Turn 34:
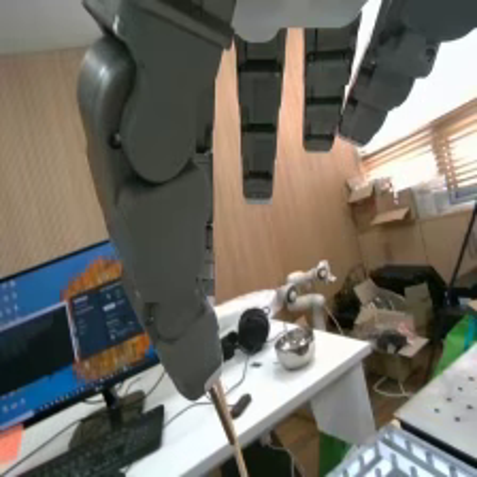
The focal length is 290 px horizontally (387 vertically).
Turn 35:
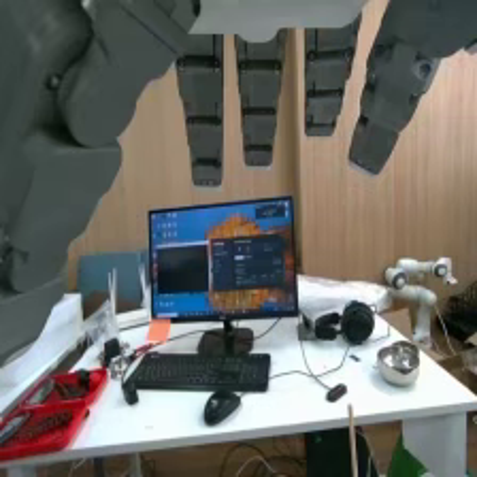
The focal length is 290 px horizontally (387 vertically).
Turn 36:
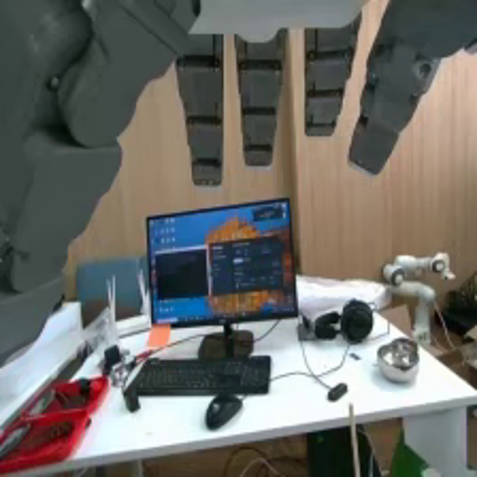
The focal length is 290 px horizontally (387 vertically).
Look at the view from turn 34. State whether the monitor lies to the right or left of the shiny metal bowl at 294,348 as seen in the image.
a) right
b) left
b)
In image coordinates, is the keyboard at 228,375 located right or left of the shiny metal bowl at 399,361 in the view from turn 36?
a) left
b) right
a)
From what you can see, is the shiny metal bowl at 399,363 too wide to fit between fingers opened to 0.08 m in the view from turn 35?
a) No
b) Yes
b)
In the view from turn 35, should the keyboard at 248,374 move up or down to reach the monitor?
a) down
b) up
b)
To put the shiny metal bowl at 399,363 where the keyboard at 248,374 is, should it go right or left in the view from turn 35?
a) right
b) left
b)
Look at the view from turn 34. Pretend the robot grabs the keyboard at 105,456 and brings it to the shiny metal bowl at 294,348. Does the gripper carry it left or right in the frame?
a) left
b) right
b)
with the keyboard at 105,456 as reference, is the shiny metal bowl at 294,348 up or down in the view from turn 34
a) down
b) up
b)
